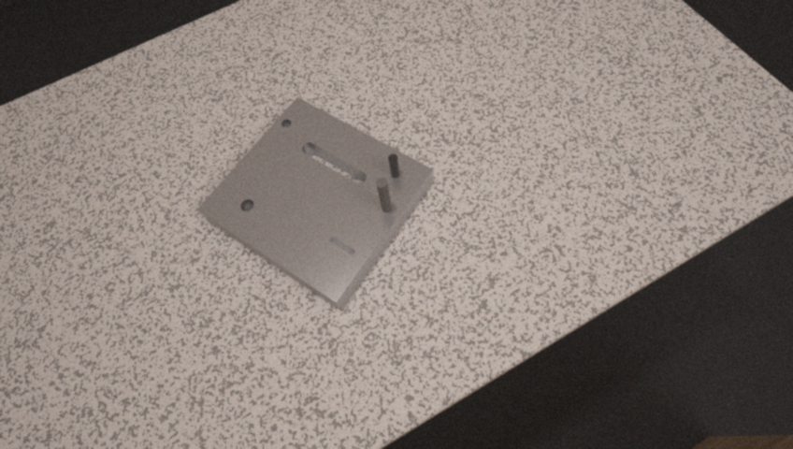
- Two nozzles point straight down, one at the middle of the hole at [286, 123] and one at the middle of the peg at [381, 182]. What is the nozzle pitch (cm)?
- 14 centimetres.
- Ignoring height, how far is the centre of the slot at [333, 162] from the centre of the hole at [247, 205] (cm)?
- 9 centimetres.
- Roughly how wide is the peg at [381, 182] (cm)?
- 1 centimetre.
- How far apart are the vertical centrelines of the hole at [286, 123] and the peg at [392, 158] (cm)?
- 13 centimetres.
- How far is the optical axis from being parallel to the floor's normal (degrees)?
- 25 deg.
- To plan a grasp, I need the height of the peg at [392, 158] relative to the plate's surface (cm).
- 3 centimetres.
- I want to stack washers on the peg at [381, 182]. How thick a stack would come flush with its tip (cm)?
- 5 centimetres.
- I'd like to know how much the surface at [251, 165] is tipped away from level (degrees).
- 0 deg.
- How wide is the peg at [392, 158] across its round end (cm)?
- 1 centimetre.
